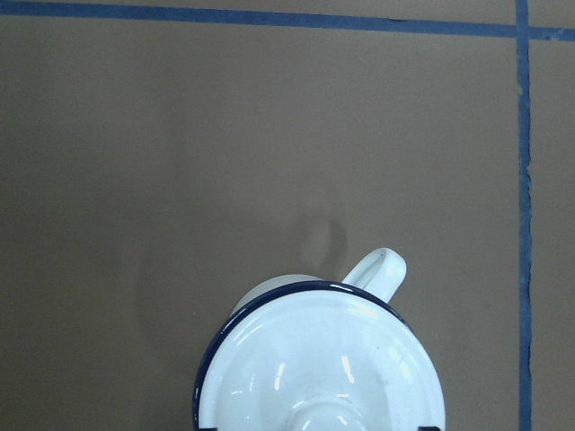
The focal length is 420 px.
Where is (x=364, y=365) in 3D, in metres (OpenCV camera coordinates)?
(0.033, 0.063, 0.178)

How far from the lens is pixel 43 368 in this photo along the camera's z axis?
0.278 m

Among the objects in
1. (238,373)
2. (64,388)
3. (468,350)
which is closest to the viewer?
(238,373)

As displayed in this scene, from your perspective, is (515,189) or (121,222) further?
(515,189)

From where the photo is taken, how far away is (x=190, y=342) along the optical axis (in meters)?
0.285

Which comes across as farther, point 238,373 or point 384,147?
point 384,147

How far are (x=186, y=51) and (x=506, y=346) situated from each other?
1.019ft

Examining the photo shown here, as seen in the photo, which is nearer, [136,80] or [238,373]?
[238,373]

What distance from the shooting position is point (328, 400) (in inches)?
6.76

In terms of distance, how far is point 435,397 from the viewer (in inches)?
7.28

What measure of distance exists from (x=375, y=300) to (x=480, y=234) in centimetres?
15.1

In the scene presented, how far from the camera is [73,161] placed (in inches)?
11.14

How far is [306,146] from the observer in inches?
11.62

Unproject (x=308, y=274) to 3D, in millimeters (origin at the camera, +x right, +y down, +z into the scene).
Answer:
(15, 40, 293)

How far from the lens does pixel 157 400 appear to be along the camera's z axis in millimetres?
283

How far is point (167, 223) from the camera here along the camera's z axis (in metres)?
0.287

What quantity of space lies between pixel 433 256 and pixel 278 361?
16.7 cm

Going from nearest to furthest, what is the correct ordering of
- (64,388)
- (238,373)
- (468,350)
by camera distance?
1. (238,373)
2. (64,388)
3. (468,350)

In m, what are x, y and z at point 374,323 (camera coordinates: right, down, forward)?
(0.038, 0.046, 0.181)

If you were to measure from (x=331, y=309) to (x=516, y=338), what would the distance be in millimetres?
197

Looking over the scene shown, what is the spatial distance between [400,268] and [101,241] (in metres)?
0.196

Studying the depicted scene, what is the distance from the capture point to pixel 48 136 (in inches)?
11.11

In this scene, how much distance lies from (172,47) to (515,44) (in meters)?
0.249
